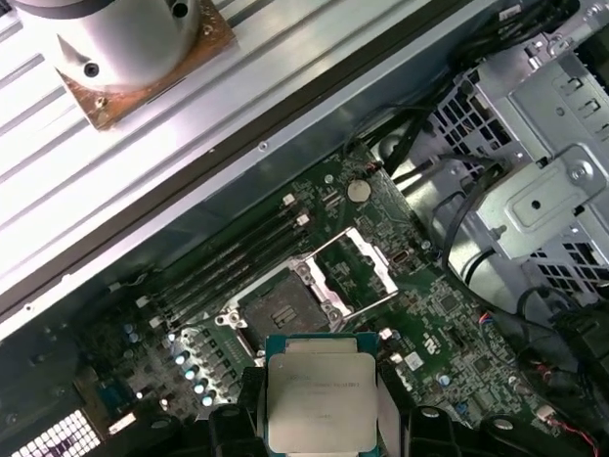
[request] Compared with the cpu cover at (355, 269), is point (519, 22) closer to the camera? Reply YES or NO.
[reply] YES.
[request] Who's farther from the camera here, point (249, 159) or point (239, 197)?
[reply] Point (239, 197).
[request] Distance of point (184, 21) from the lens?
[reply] 33.5 cm.
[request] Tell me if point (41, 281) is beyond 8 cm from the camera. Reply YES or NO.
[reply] YES.
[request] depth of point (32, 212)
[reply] 35.7 cm.
